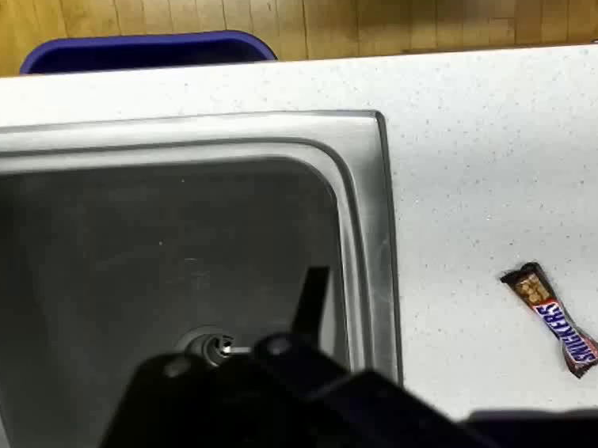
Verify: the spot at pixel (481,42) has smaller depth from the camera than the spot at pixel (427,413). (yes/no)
no
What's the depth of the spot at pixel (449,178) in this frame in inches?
19 inches from the camera.
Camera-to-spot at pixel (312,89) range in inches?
It's roughly 19 inches from the lens.
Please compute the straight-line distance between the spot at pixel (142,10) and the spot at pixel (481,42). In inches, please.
Roughly 30 inches.
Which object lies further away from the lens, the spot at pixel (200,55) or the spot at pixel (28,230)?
the spot at pixel (200,55)
